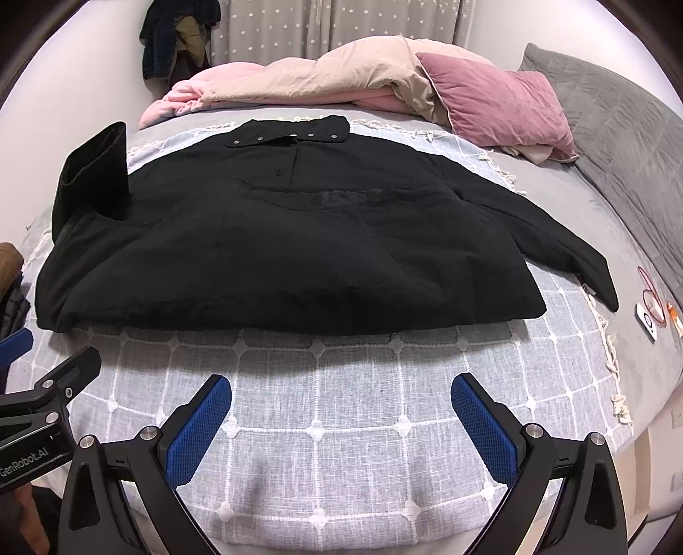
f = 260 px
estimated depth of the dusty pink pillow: 21.6 in
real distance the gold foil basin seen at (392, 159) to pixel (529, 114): Not in view
